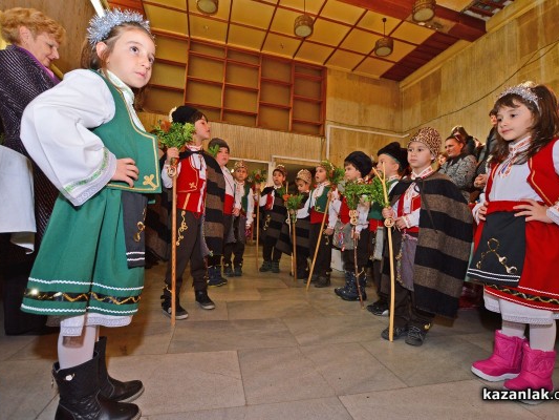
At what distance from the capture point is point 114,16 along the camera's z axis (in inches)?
54.7

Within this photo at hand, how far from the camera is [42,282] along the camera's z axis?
1.09 meters

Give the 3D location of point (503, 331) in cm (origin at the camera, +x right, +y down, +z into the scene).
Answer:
(137, 74, 181)

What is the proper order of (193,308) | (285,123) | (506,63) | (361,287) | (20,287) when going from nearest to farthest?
(20,287) < (193,308) < (361,287) < (506,63) < (285,123)

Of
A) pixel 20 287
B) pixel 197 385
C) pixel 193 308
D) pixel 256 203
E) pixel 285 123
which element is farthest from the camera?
pixel 285 123

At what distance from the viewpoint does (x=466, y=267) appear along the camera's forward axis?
224cm

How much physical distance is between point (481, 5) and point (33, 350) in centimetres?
1075

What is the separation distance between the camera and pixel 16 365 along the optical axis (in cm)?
177

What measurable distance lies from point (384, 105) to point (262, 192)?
759 centimetres

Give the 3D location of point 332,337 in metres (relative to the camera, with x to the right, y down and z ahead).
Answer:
(0.42, 0.99, 2.36)

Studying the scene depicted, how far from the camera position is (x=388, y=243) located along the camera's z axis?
255 cm

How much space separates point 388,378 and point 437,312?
0.73 meters

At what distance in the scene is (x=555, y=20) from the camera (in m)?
6.43

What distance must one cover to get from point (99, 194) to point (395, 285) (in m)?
2.37

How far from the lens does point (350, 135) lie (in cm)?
1109

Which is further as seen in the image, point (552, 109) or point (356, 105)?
point (356, 105)

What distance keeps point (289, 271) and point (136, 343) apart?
358cm

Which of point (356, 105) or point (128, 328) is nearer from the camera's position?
point (128, 328)

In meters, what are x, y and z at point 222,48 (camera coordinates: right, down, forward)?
(-1.91, -5.49, 10.46)

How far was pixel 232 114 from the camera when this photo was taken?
10591 millimetres

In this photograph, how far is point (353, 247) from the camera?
3741mm

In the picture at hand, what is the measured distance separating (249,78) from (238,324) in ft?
32.6

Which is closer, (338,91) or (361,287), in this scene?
(361,287)
